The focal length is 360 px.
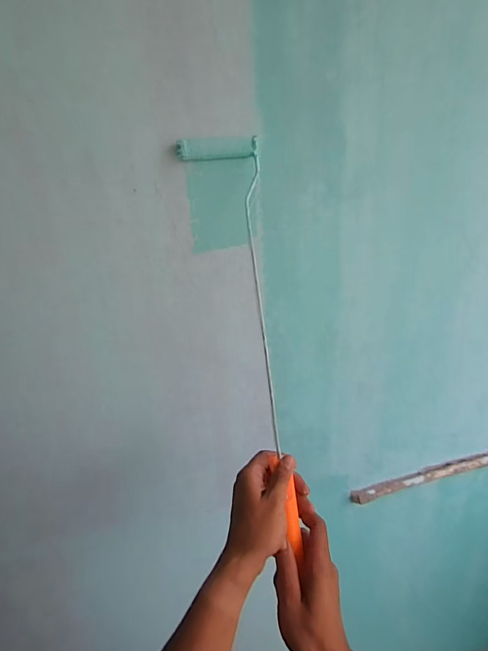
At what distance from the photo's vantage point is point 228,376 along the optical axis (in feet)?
2.279

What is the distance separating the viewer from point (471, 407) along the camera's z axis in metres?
0.798

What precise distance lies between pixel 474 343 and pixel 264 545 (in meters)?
0.591

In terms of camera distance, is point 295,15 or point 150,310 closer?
point 295,15

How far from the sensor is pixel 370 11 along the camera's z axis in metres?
0.464

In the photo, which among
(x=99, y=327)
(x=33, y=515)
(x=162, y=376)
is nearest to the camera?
(x=99, y=327)

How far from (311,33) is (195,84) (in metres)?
0.173

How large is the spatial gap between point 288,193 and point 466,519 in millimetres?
875

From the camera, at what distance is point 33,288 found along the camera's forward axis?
1.896 ft

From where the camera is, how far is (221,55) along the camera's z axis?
459 mm

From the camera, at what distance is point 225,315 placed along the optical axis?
641mm

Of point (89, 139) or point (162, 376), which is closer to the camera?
point (89, 139)

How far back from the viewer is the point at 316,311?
0.664 metres

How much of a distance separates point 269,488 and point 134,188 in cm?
44.5

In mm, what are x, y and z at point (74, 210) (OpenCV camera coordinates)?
(-262, -180, 535)

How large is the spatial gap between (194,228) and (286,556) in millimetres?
448

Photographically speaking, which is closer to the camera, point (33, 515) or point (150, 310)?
point (150, 310)

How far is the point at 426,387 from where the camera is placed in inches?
29.80

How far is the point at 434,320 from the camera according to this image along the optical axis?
695mm

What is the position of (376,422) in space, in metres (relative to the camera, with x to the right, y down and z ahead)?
(0.272, 0.194, 0.772)

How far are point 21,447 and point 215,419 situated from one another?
365 millimetres

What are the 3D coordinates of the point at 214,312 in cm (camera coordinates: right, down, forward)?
(-5.2, -2.6, 63.6)

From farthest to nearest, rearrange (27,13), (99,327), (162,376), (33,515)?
(33,515) → (162,376) → (99,327) → (27,13)
